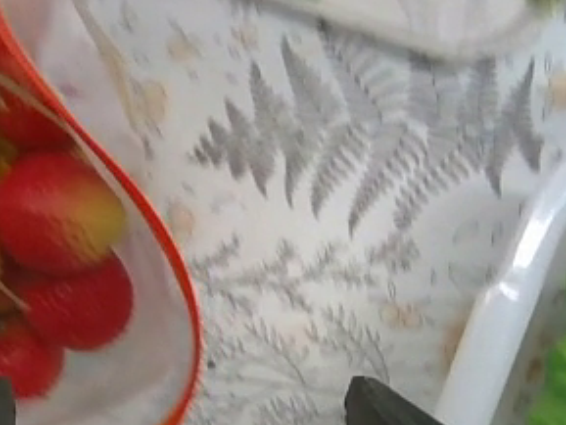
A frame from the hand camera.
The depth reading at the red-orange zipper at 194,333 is thirty-five centimetres.
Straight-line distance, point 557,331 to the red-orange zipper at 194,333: fifteen centimetres.
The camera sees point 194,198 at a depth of thirty-six centimetres.
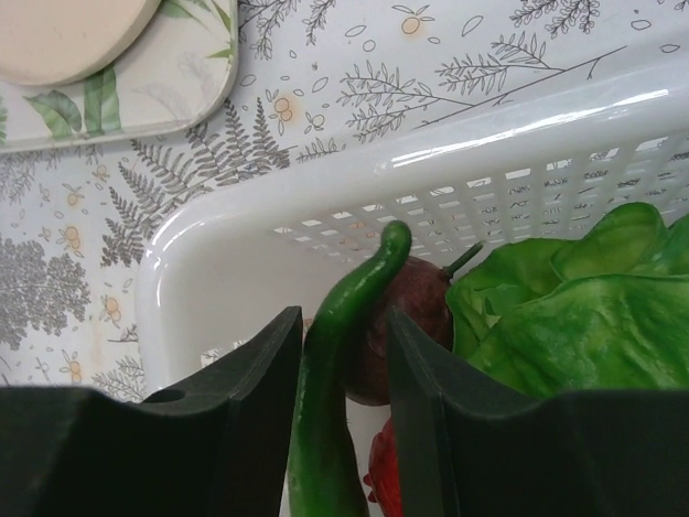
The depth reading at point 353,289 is thirteen centimetres.
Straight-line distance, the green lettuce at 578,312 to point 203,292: eleven centimetres.
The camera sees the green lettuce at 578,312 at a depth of ten centimetres.
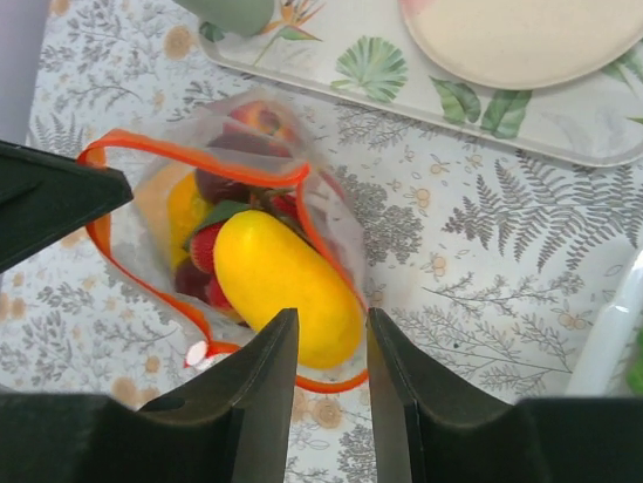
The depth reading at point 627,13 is thirty-three centimetres.
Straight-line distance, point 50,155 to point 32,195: two centimetres.
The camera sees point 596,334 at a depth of twenty-four centimetres.
